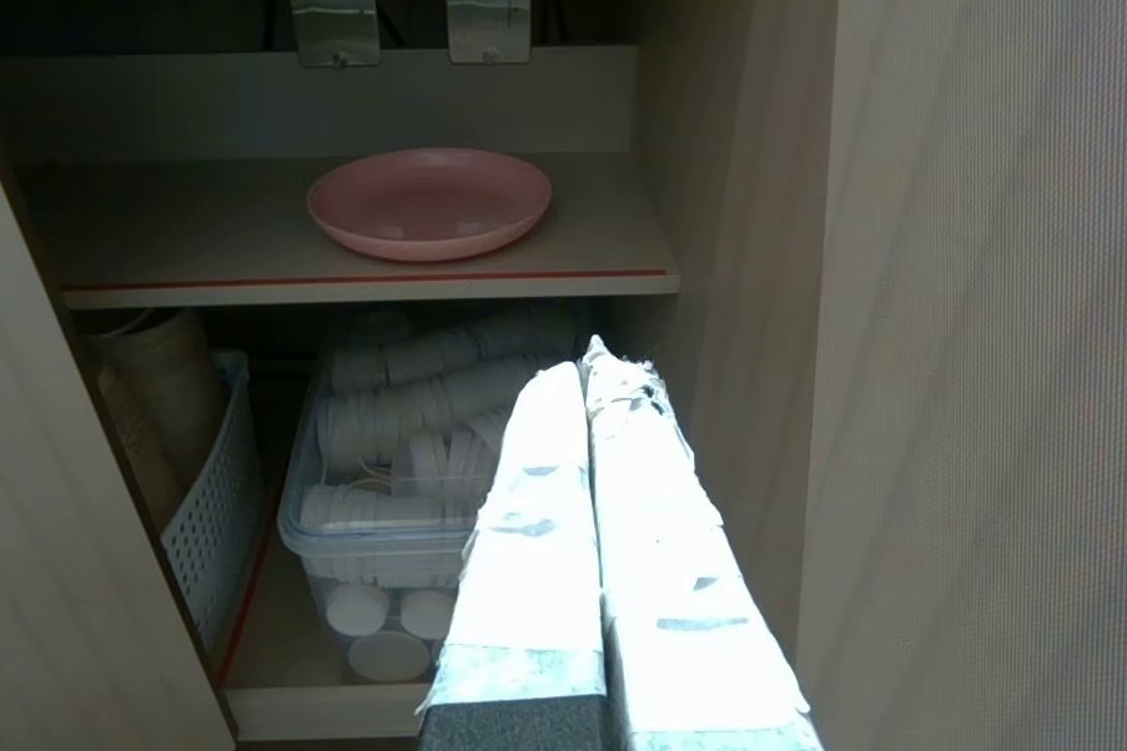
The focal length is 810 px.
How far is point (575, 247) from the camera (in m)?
0.638
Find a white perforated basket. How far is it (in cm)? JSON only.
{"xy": [207, 538], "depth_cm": 79.4}
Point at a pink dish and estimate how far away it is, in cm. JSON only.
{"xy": [429, 203], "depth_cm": 69.9}
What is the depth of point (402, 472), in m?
0.749
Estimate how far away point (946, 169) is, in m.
0.268
